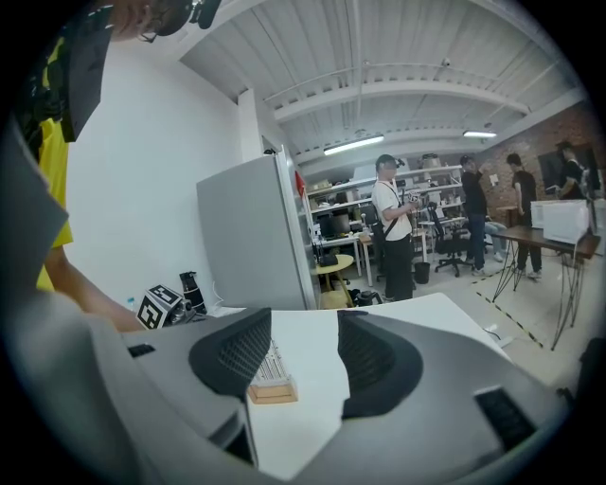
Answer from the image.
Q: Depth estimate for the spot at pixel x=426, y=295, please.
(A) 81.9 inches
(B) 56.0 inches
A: (B)
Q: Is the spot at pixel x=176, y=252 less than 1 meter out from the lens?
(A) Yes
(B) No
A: (A)
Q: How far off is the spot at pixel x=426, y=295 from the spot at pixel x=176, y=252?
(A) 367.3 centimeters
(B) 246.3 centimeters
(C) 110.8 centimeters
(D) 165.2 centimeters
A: (B)
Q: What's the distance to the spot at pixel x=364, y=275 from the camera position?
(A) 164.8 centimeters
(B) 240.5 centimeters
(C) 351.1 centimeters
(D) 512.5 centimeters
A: (B)
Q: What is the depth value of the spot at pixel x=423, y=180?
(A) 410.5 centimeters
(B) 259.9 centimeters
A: (B)
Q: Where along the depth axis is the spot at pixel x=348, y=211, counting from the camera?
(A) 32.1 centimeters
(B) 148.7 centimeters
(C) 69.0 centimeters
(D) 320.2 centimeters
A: (D)
